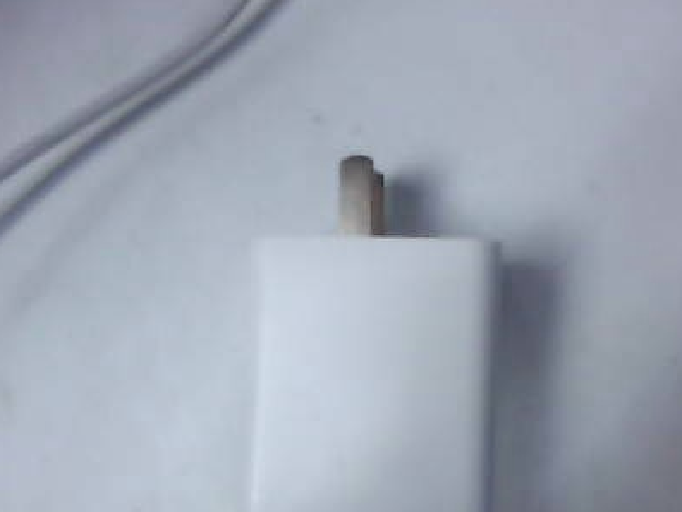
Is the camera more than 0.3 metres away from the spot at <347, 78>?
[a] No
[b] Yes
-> a
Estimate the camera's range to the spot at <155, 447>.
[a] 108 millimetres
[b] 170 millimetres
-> b
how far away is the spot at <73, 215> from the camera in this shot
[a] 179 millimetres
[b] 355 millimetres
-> a
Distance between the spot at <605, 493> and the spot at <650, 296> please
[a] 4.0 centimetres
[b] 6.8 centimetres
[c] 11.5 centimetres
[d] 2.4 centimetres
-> a
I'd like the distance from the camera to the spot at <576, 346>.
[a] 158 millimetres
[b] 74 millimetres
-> a
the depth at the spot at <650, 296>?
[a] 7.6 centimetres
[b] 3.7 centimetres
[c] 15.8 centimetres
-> c
